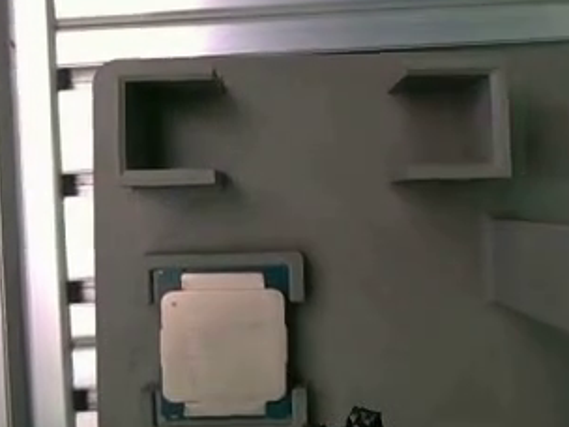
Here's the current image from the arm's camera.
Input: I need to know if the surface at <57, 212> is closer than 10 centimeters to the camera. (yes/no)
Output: No
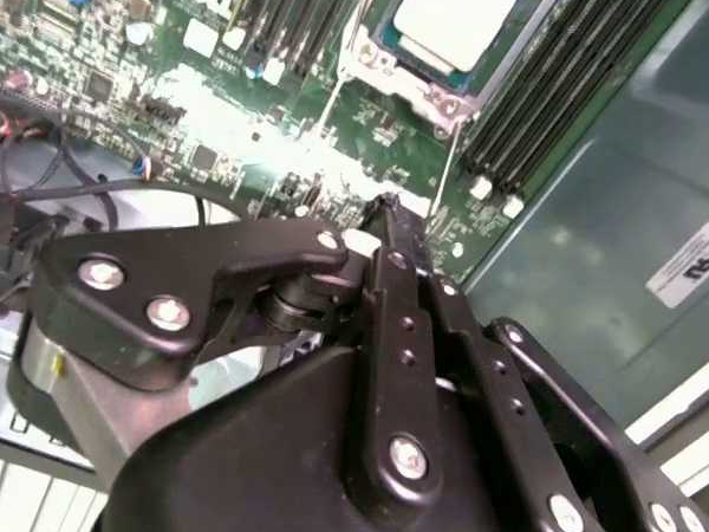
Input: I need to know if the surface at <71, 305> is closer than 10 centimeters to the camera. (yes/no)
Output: Yes
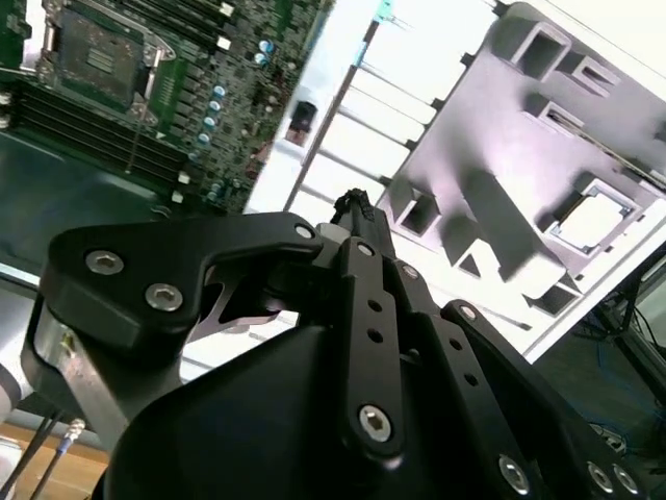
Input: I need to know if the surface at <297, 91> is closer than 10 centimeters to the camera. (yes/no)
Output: No
